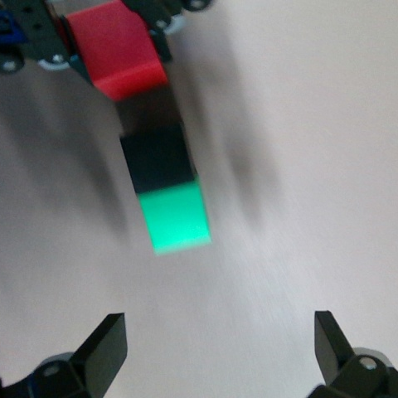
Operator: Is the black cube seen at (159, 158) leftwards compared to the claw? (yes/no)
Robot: yes
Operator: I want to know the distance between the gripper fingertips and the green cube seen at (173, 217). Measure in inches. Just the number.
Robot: 2.5
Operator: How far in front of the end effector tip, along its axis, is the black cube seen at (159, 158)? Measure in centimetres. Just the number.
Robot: 2.9
